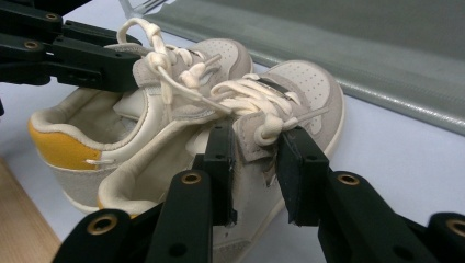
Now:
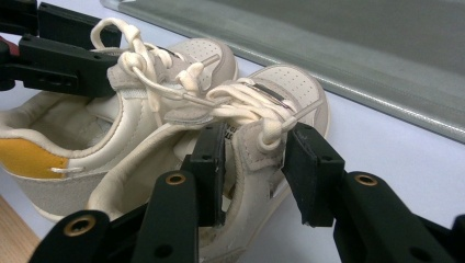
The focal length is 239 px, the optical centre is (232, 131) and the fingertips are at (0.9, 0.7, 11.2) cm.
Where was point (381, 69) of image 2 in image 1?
[414, 70]
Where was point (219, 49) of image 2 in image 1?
[235, 48]
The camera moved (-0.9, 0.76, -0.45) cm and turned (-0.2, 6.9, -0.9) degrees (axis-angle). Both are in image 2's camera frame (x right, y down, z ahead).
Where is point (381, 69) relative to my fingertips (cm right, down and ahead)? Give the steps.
Same point in image 1: (414, 70)
Lens distortion: small
With the camera's turn undone = (414, 70) rotated by (0.2, -6.9, 0.9) degrees = (373, 76)
Parallax in x = 373 - 381 = -8 px, too small to triangulate
Estimated depth ≈ 20.5 cm
Right of the camera = (x - centre x) × depth / focal length = (381 - 232) × 20.5 / 239 = 12.8 cm
Down from the camera = (y - centre y) × depth / focal length = (69 - 131) × 20.5 / 239 = -5.3 cm
Offset = (right, down, depth) - fingertips = (12.8, -5.3, 20.5) - (0.9, 0.7, 11.2) = (11.9, -6.0, 9.3) cm
Between the fingers? no
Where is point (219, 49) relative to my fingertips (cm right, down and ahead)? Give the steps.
Same point in image 1: (235, 48)
Lens distortion: small
With the camera's turn undone = (235, 48) rotated by (0.2, -6.9, 0.9) degrees = (207, 46)
Parallax in x = 207 - 219 = -12 px
Pixels from centre = 207 - 232 = -25 px
Depth = (focal length × move right - pixels from centre × move ahead) / parallax = (239 × (-0.9) - (-25) × (-0.45)) / (-12) = (-215.1 - 11.25) / (-12) = -226.35 / (-12) = 18.9 cm
Right of the camera = (x - centre x) × depth / focal length = (219 - 232) × 18.9 / 239 = -1.0 cm
Down from the camera = (y - centre y) × depth / focal length = (49 - 131) × 18.9 / 239 = -6.5 cm
Offset = (right, down, depth) - fingertips = (-1.0, -6.5, 18.9) - (0.9, 0.7, 11.2) = (-1.9, -7.2, 7.7) cm
Between the fingers? no
